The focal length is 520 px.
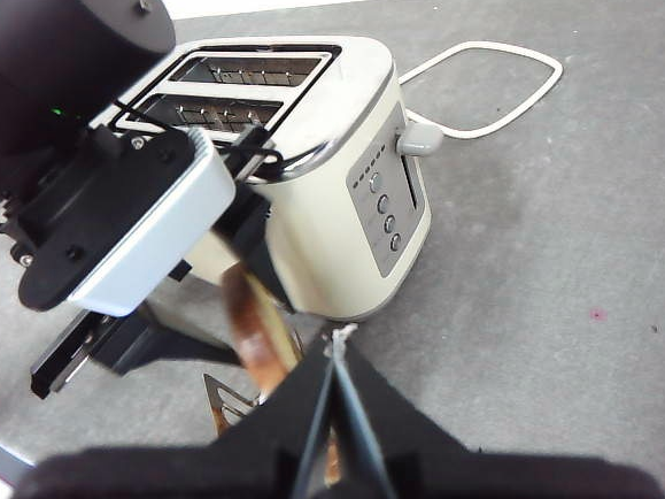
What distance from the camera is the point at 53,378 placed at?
24.2cm

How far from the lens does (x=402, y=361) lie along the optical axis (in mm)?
401

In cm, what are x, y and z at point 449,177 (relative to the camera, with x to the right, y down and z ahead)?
(11.8, -7.2, 51.8)

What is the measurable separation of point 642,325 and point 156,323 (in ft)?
1.055

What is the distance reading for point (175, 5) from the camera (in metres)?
1.037

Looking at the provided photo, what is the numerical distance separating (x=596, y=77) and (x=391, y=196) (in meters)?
0.325

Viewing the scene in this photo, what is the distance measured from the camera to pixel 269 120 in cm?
36.5

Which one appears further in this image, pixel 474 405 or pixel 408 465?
pixel 474 405

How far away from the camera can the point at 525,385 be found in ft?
1.180

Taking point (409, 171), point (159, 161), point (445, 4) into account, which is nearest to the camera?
point (159, 161)

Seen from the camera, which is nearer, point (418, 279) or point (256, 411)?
point (256, 411)

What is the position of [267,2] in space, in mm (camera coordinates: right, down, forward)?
(-118, -446, 942)

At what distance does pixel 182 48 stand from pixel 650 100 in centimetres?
44.4

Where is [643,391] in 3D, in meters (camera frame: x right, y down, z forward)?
(0.201, 0.092, 0.333)

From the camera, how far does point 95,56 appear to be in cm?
17.1

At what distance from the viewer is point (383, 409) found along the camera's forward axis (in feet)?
0.303

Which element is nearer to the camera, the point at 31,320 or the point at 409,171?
the point at 409,171

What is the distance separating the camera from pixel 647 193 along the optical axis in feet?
1.414

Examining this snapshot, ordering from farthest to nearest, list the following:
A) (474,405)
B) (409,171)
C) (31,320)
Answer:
(31,320) → (409,171) → (474,405)

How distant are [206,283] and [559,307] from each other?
1.076 ft

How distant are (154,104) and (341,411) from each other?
0.368m

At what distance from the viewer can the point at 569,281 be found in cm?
40.2

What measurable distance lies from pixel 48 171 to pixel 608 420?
0.342 meters
